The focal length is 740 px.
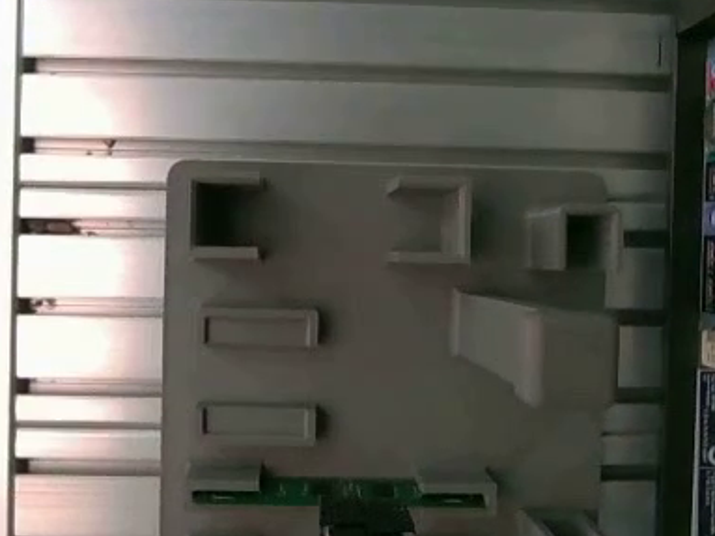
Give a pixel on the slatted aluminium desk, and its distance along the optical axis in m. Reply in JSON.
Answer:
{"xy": [338, 34], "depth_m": 0.366}

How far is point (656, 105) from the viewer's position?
379 mm

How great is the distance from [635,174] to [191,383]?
0.245 meters

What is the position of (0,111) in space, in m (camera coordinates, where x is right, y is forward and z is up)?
(-0.176, 0.352, 0.077)

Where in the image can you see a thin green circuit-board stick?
[338, 492]

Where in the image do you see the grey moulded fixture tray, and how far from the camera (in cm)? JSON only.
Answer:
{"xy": [366, 352], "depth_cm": 36.3}

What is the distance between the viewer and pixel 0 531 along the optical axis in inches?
14.12

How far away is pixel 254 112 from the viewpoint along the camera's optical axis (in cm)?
36.3

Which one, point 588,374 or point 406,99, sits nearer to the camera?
point 588,374

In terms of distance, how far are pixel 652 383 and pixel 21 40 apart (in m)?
0.361

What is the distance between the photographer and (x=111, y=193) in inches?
14.13

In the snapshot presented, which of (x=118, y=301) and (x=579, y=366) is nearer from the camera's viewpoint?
(x=579, y=366)

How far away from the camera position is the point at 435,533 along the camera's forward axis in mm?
369

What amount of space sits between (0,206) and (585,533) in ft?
1.058

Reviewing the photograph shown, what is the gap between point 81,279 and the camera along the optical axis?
1.177ft

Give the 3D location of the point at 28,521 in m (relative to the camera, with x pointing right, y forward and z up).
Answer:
(-0.164, 0.361, -0.126)

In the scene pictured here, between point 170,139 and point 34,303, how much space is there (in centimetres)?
10.7

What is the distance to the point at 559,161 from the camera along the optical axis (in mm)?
378

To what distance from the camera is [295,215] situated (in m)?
0.359
